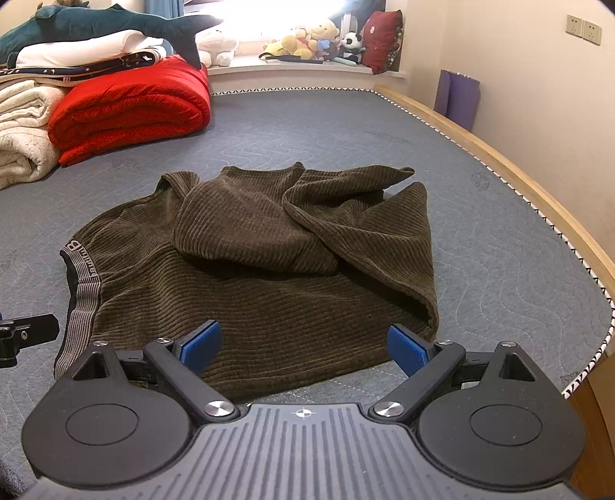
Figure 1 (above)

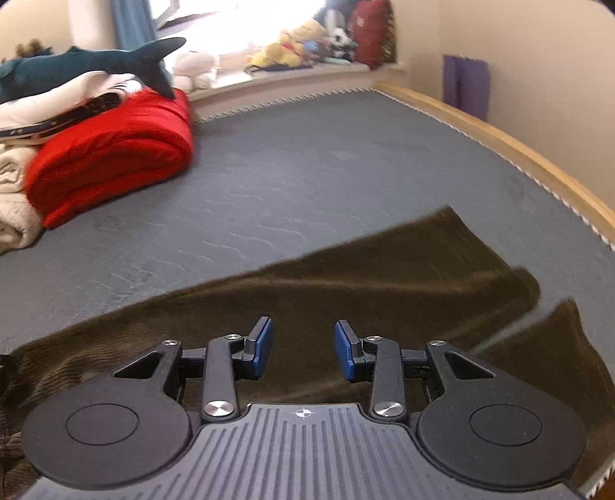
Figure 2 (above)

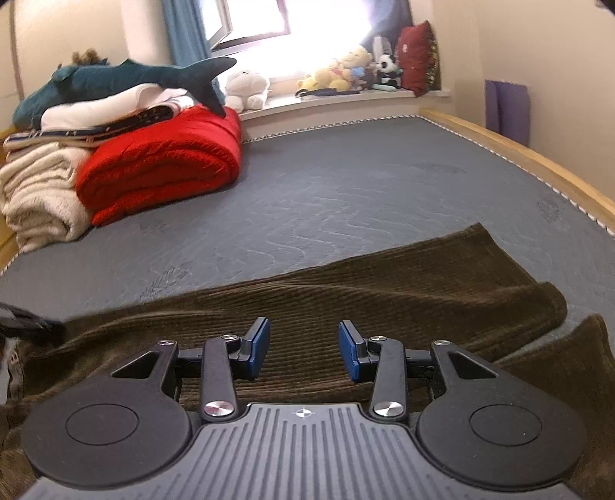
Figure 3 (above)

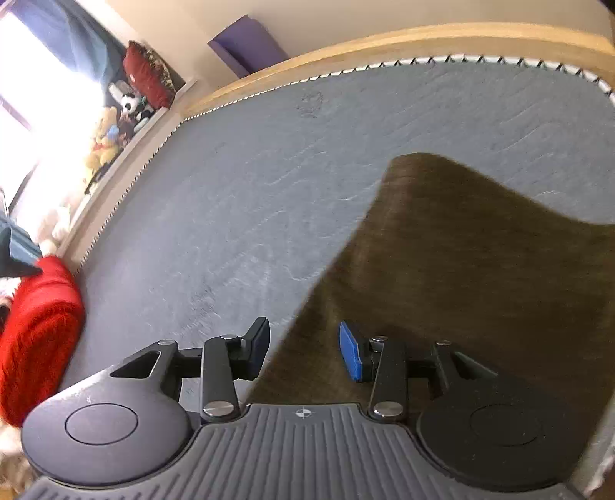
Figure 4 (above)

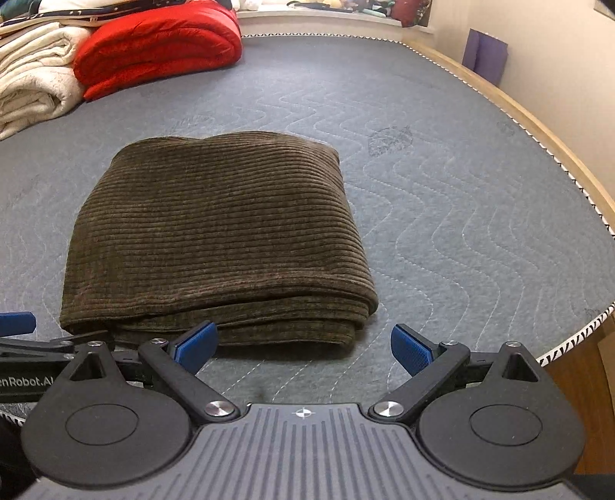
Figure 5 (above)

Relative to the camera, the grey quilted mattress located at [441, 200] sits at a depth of 38.7cm.
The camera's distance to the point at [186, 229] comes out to 25.9cm.
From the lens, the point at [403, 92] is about 66.0cm away.
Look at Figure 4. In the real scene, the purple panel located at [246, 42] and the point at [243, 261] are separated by 107.8cm, point to point.
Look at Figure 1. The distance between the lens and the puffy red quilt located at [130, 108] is 64.6cm.
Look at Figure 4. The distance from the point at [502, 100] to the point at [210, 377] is 38.3cm.
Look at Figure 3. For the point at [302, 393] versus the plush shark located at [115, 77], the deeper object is the plush shark located at [115, 77].
